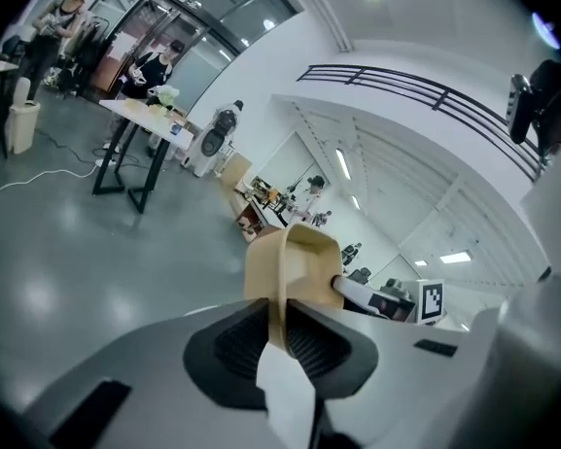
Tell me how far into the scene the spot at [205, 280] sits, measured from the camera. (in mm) 1101mm from the camera.
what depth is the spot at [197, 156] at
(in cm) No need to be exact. Maybe 239cm.
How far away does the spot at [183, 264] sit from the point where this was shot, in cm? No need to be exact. Maybe 105cm.
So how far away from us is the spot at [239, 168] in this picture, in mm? 3867mm or so.
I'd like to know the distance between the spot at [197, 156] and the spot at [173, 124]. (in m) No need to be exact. About 1.84m, straight-line.
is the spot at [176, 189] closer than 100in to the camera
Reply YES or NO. YES
